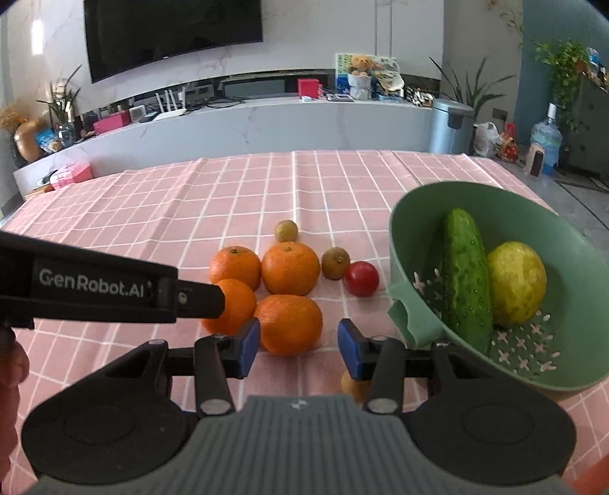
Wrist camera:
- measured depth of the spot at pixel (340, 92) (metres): 1.57
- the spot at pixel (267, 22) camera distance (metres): 1.26
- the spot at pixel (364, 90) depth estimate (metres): 1.48
